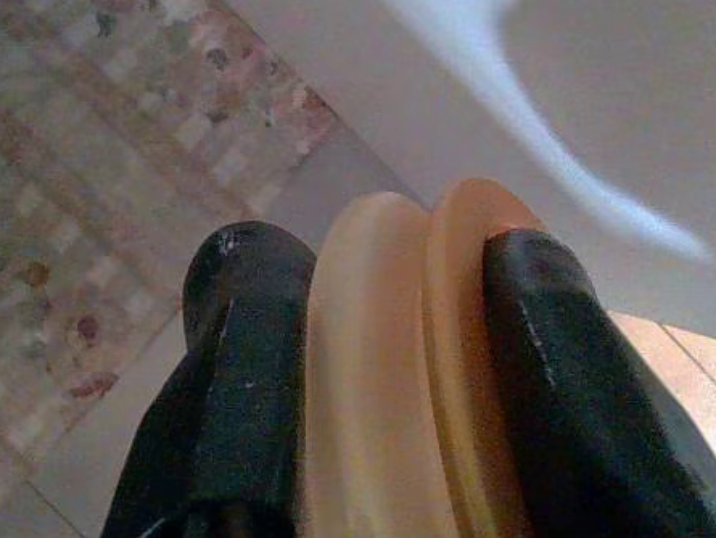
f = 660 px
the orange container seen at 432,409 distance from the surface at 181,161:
624 mm
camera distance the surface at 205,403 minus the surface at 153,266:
-601 mm
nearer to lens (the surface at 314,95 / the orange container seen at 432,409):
The orange container seen at 432,409
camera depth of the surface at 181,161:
652 mm
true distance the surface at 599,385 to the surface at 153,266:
643 mm
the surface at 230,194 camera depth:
657 mm
